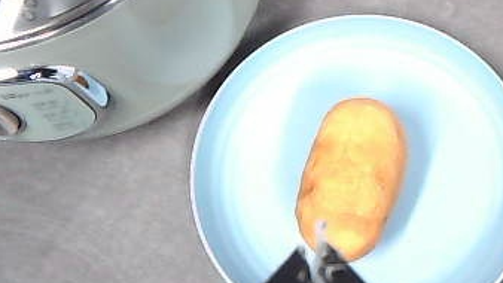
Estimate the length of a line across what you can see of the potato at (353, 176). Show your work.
Physical size ≈ 5.3 cm
Opposite edges: (307, 161), (399, 192)
Size in the image = √((399 - 307)² + (192 - 161)²) = 97 px
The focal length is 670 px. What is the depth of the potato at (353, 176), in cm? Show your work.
Depth = focal length × physical size / size in the image = 670 × 5.3 / 97 = 36.6 cm
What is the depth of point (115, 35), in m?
0.332
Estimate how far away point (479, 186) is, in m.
0.402
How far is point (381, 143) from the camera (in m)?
0.362
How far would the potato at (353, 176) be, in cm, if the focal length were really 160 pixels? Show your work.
Depth = focal length × physical size / size in the image = 160 × 5.3 / 97 = 8.7 cm
